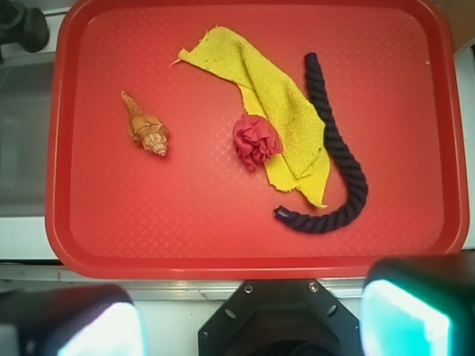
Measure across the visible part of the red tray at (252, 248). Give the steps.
True size ~ 42.6 cm
Edge pixels: (50, 130), (460, 130)
Apparent size = 460 - 50 = 410 px
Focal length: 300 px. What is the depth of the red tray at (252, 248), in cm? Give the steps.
Depth = focal length * true size / apparent size = 300 * 42.6 / 410 = 31.2 cm
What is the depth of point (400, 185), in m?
0.309
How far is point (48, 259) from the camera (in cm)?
31.3
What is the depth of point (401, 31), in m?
0.325
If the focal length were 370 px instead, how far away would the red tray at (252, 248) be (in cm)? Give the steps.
Depth = focal length * true size / apparent size = 370 * 42.6 / 410 = 38.4 cm
